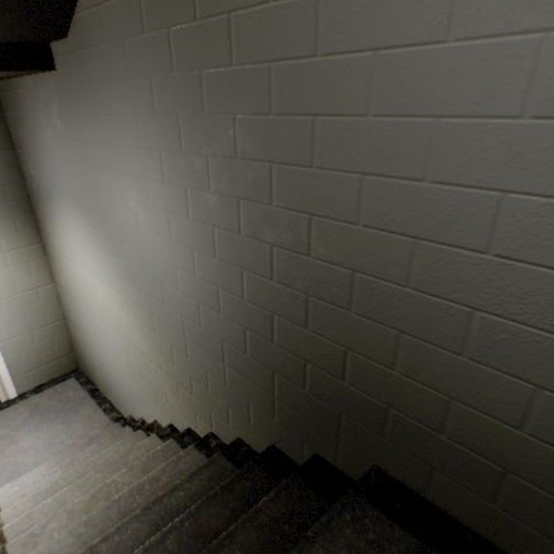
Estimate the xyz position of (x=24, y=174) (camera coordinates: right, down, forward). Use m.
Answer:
(-2.60, -1.05, 3.95)

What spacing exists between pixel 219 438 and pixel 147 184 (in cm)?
173

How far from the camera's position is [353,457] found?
179 centimetres

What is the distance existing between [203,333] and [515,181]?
5.78 feet

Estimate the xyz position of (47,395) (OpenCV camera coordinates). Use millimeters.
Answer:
(-2789, 1444, 4524)

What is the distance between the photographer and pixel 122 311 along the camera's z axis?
3228 millimetres

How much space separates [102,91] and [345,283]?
72.8 inches

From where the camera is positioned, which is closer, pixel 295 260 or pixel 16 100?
pixel 295 260

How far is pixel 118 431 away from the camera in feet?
11.9

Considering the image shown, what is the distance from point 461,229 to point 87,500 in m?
2.64

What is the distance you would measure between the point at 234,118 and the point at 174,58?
1.47 ft

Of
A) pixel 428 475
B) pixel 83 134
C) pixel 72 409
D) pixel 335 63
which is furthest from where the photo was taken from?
pixel 72 409

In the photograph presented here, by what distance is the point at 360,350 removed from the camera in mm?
1568

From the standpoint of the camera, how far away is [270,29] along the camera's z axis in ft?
4.61

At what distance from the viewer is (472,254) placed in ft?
3.88

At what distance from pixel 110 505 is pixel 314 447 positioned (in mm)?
1288

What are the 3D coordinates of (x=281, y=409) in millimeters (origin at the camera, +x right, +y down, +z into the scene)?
(15, 692, 2064)

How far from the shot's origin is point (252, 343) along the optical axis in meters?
2.06

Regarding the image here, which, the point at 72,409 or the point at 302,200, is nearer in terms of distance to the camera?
the point at 302,200

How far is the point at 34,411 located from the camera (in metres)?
4.29

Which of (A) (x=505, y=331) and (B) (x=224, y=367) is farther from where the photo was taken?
(B) (x=224, y=367)

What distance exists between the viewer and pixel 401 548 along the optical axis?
1.40m

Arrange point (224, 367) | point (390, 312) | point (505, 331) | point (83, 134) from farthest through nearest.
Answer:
point (83, 134), point (224, 367), point (390, 312), point (505, 331)
